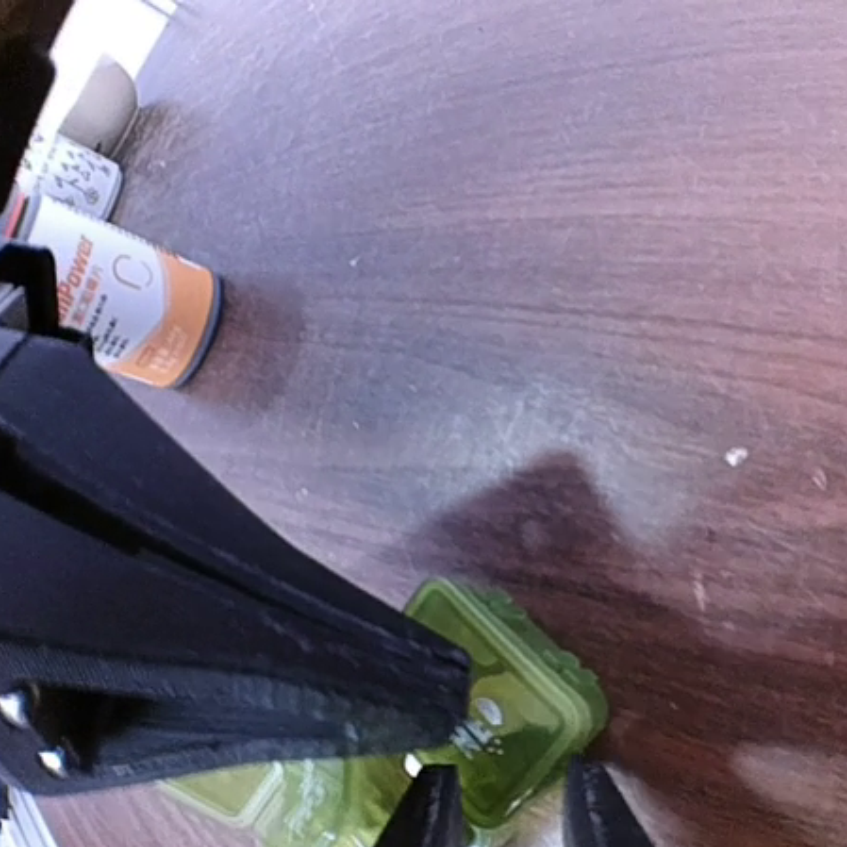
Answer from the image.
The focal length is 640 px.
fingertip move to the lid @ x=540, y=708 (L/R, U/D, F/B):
Right 0.5 cm, up 0.8 cm and forward 1.1 cm
